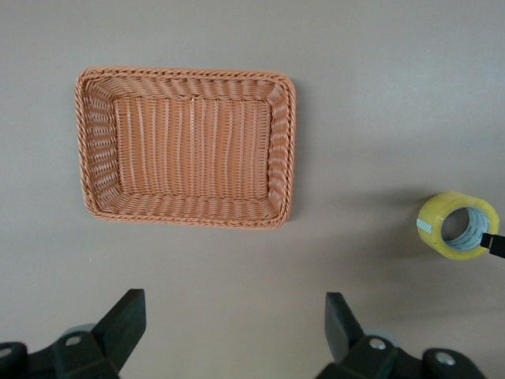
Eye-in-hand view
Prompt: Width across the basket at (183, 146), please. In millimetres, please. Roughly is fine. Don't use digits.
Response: three hundred forty-five millimetres

